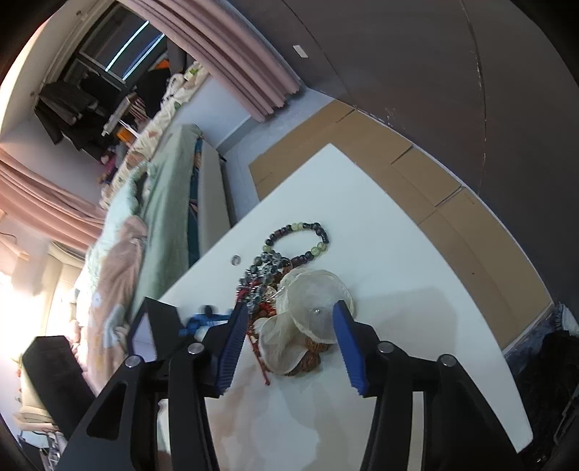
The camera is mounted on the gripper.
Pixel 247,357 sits 20.8 cm from the camera.
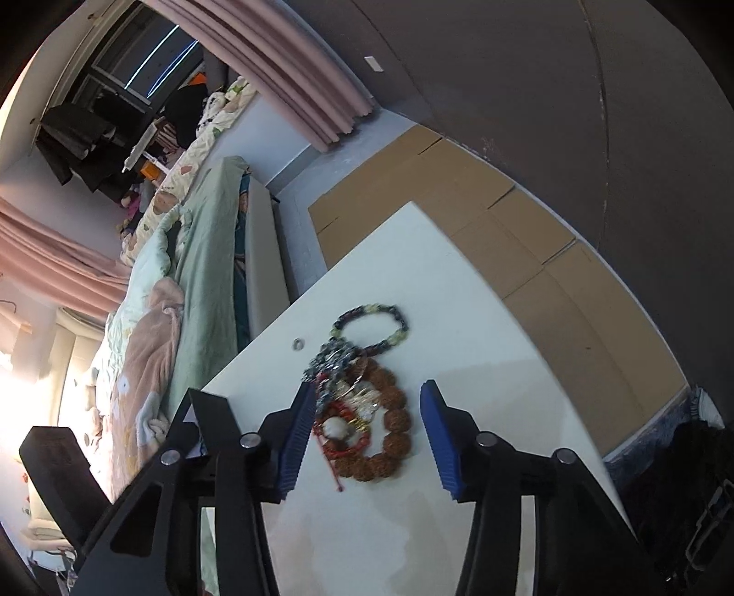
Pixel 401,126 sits 116.8 cm from the camera.
